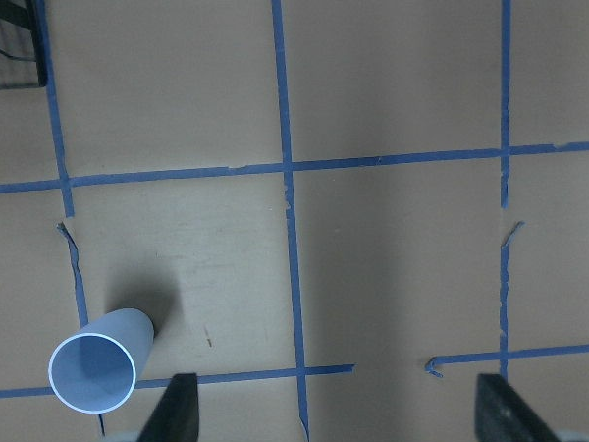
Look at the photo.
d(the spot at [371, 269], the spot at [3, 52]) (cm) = 44.7
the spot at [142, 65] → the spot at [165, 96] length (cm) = 3.9
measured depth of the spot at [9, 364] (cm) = 52.1
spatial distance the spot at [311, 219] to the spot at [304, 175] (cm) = 4.9
